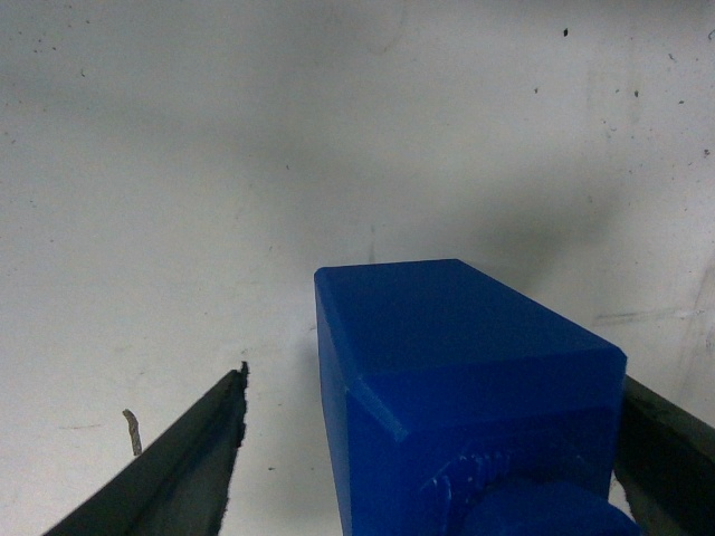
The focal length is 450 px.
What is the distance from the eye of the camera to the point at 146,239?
0.120m

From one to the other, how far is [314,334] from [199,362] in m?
0.035

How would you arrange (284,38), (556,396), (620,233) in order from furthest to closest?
(620,233) → (284,38) → (556,396)

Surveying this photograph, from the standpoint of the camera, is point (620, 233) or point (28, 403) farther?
point (620, 233)

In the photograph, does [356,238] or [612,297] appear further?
[612,297]

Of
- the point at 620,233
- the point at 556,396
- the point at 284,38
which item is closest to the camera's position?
the point at 556,396

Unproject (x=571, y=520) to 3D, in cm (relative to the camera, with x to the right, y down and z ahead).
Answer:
(2.7, 3.2, 5.6)

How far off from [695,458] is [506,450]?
0.033 meters

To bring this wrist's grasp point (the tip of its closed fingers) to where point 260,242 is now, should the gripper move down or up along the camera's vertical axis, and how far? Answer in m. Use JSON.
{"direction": "up", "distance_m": 0.031}

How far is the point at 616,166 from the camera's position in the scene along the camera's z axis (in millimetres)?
140

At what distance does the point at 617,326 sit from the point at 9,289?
0.188 meters

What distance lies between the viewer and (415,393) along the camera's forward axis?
6.4cm

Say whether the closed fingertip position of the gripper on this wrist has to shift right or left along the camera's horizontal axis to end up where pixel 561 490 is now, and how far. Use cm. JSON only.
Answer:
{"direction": "right", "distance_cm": 2.0}

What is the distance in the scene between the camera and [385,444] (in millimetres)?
62

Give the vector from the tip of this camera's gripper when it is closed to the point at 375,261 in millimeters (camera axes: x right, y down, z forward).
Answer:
(-3, -26, 33)

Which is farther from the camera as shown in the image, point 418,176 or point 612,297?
point 612,297

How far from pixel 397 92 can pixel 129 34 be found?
0.226 feet

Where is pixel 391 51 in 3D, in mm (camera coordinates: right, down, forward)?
(9, -60, 120)

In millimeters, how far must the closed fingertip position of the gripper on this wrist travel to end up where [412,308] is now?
17

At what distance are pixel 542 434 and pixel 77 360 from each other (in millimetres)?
122

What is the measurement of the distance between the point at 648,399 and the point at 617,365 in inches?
0.77

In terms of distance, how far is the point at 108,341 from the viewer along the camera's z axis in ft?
0.410

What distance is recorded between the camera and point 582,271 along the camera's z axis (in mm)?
147

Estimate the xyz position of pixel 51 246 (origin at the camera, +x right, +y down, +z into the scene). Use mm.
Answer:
(-81, -7, 116)

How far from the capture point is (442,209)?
0.436 ft

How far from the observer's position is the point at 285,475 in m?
0.145

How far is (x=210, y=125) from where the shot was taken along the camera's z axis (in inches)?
4.58
